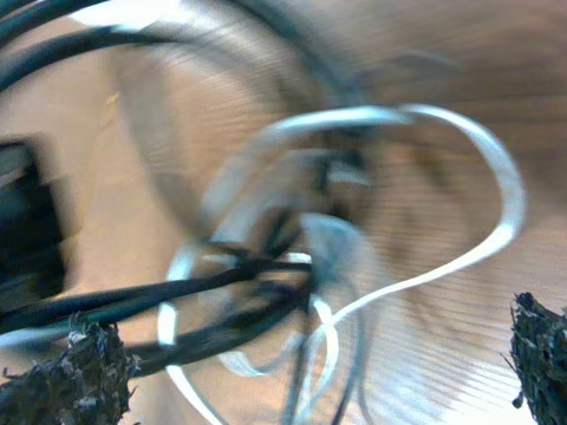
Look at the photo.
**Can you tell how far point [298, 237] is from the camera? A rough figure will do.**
Approx. 0.32 metres

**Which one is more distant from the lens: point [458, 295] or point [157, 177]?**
Point [157, 177]

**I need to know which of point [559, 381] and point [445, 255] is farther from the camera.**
Point [445, 255]

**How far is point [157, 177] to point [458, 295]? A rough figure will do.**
Approx. 0.48 metres

